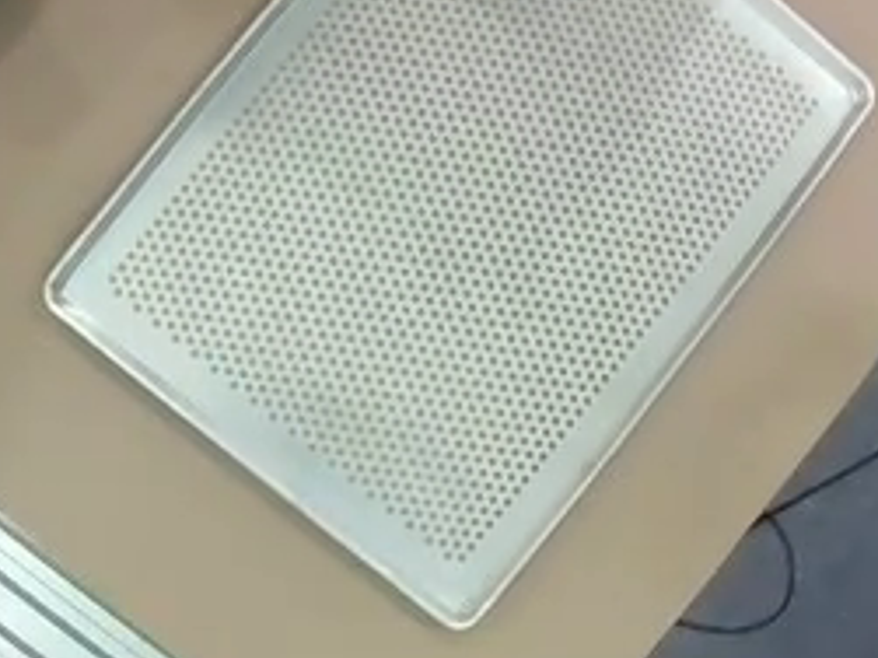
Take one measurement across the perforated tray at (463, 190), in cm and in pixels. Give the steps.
True size ≈ 30.8 cm
Opposite edges: (253, 24), (679, 365)
Size in pixels = √((679 − 253)² + (365 − 24)²) = 546 px
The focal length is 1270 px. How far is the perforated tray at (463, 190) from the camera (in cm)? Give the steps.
Depth = focal length × true size / size in pixels = 1270 × 30.8 / 546 = 71.6 cm
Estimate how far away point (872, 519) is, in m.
1.594
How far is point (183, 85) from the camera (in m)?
0.697
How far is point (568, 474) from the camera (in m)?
0.697
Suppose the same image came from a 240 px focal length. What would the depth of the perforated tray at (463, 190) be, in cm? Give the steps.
Depth = focal length × true size / size in pixels = 240 × 30.8 / 546 = 13.5 cm
